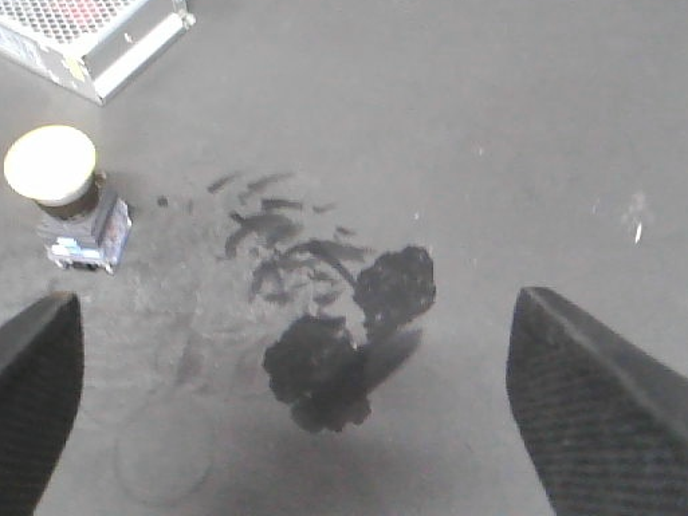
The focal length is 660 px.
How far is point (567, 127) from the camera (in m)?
0.40
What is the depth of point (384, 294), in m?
0.34
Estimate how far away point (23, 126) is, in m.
0.42
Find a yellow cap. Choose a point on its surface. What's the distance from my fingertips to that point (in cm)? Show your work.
Where the fingertips would meet: pixel (299, 339), depth ≈ 12.0 cm
Yellow cap: pixel (50, 164), depth ≈ 30.1 cm
Ahead = object depth − fingertip depth = 30.1 − 12.0 = 18.1 cm
Right of the fingertips ≈ -11.2 cm
Down from the fingertips ≈ -3.4 cm
Straight-line distance = √(ahead² + right² + down²) = √(18.1² + (-11.2)² + (-3.4)²) = 21.6 cm
